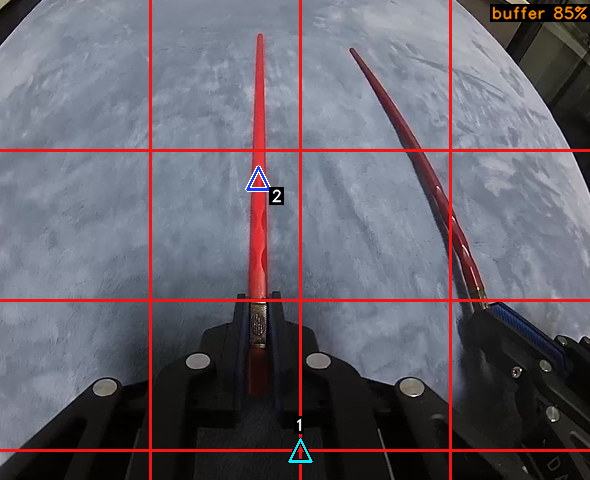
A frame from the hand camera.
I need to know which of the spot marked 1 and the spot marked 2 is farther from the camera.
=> spot marked 2
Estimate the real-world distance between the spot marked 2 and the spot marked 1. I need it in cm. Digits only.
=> 12.9
